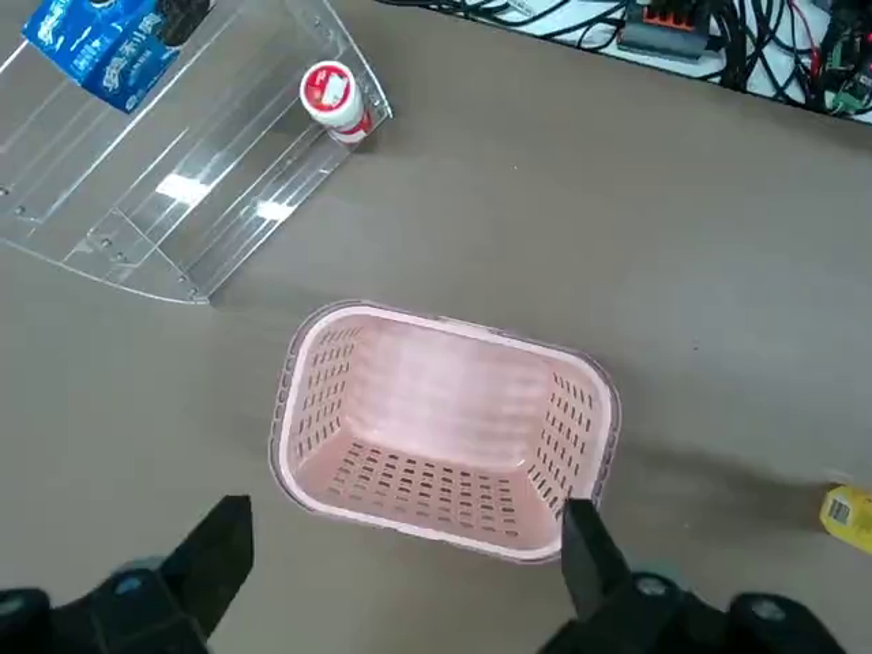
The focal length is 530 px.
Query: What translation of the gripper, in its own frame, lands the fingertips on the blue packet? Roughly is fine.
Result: left: 223 millimeters, then up: 225 millimeters, then forward: 241 millimeters
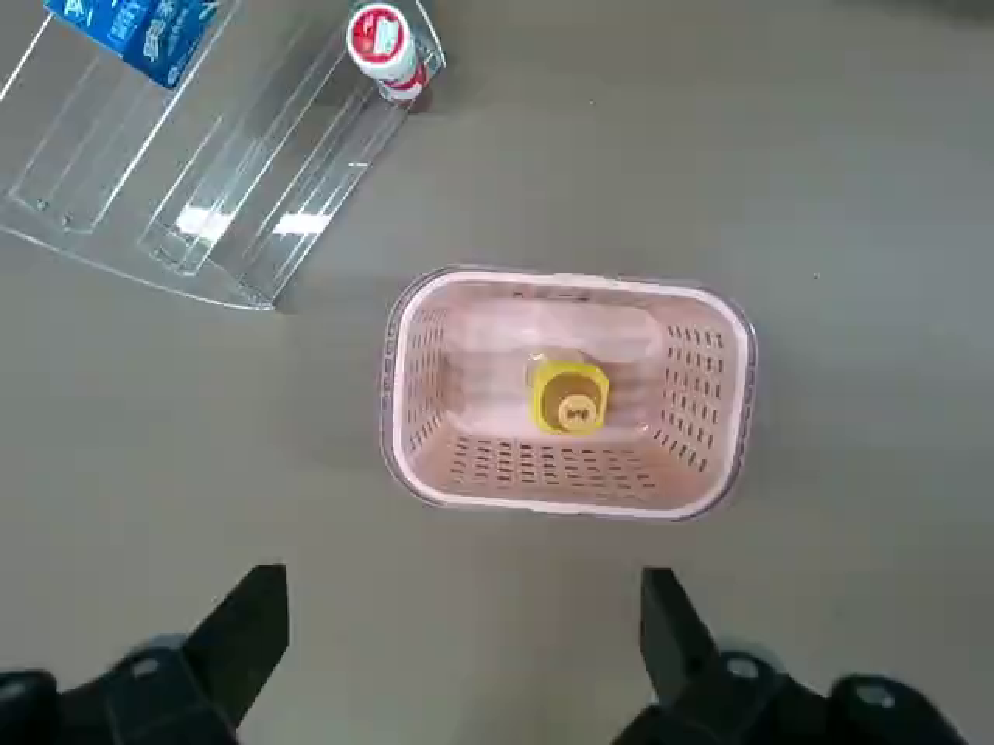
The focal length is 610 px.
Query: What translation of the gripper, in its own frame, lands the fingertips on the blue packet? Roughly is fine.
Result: left: 217 millimeters, then up: 241 millimeters, then forward: 253 millimeters
